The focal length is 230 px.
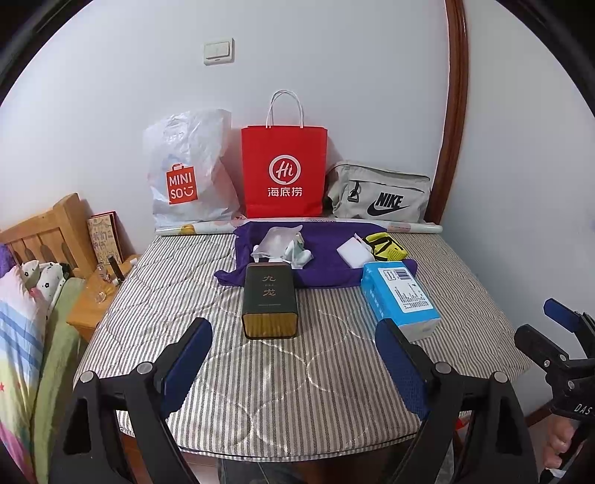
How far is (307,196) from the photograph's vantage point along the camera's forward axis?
0.635 m

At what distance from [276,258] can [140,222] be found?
0.637 m

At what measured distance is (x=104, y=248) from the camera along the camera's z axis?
2.279 ft

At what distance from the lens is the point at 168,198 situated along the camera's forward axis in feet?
1.744

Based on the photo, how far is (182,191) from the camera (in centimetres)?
52.1

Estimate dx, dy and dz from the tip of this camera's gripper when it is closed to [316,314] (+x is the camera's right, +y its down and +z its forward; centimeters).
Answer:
(4.0, 6.1, 25.7)

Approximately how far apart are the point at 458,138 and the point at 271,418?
3.136ft

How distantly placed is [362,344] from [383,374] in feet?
0.198

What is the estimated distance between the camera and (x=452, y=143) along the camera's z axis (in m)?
0.613

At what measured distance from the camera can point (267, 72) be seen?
0.493m

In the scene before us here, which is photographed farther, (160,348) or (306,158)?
(306,158)

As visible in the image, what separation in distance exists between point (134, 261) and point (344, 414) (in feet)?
2.749

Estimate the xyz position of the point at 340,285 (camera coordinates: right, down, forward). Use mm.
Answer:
(90, 51, 441)

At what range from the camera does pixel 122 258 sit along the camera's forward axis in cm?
74.5

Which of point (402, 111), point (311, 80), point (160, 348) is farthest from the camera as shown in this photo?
point (402, 111)

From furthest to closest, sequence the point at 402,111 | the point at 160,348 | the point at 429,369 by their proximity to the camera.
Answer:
the point at 402,111
the point at 160,348
the point at 429,369

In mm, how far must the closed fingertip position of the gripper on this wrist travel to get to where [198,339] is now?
57

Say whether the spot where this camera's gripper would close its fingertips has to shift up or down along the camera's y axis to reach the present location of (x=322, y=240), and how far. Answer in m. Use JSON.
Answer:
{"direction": "up", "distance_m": 0.082}

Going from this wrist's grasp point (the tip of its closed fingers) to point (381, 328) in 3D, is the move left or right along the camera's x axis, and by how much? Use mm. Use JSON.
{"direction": "right", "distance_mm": 45}

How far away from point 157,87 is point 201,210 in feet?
1.452

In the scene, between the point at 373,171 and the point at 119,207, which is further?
the point at 119,207

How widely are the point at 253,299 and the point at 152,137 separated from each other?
525mm

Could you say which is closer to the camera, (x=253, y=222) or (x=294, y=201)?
(x=253, y=222)

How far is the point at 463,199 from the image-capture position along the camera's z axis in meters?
0.644

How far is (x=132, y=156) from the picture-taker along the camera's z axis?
57.6 centimetres

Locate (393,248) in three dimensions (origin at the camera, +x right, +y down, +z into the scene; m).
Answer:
(0.218, -0.023, 0.470)

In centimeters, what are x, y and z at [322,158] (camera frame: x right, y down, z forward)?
(7.9, -27.0, 57.4)
